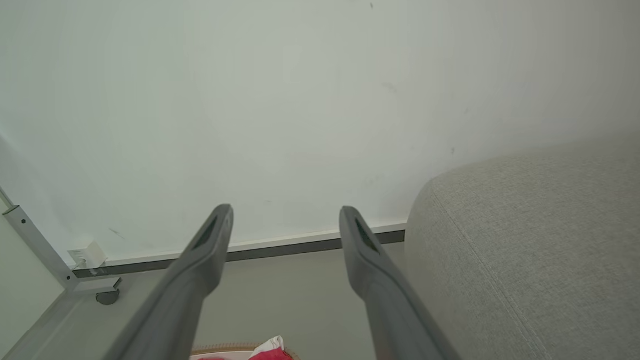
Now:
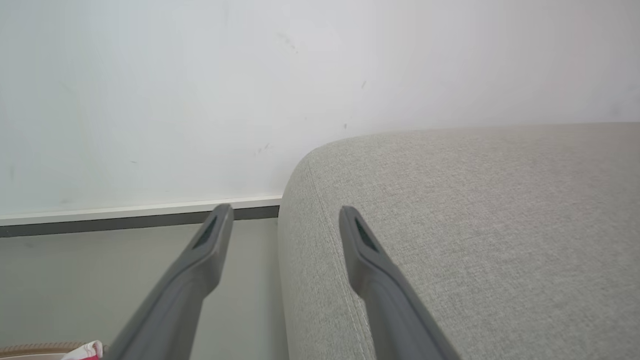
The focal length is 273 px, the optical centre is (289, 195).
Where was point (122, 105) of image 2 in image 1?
[262, 160]
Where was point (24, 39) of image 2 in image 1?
[198, 124]
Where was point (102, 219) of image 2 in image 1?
[244, 250]
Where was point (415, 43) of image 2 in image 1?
[516, 65]
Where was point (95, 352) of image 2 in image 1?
[279, 344]
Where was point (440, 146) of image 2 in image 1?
[563, 163]
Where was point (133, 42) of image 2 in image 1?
[271, 114]
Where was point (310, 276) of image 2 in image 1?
[459, 283]
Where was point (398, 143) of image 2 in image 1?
[518, 165]
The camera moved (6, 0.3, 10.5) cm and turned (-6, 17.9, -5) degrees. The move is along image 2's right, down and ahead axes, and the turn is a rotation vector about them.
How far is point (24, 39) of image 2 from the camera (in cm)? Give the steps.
In image 1: (198, 124)
Lens distortion: too large to triangulate
Estimated depth ~ 44.3 cm
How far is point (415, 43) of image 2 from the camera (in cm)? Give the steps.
In image 1: (516, 65)
Lens distortion: too large to triangulate
Estimated depth ~ 51.8 cm
